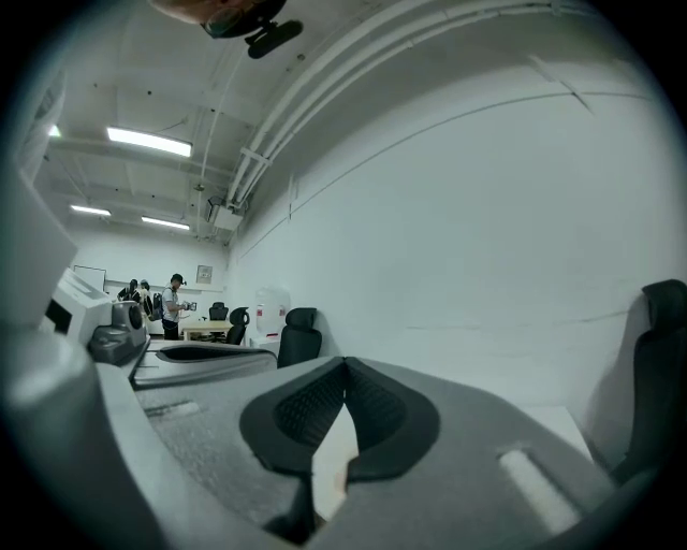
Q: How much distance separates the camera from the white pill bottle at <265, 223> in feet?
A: No white pill bottle in view
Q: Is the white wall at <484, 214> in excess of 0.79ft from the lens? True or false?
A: True
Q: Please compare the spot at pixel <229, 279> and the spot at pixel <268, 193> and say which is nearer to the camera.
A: spot at pixel <268, 193>
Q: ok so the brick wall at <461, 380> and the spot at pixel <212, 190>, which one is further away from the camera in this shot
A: Not in view
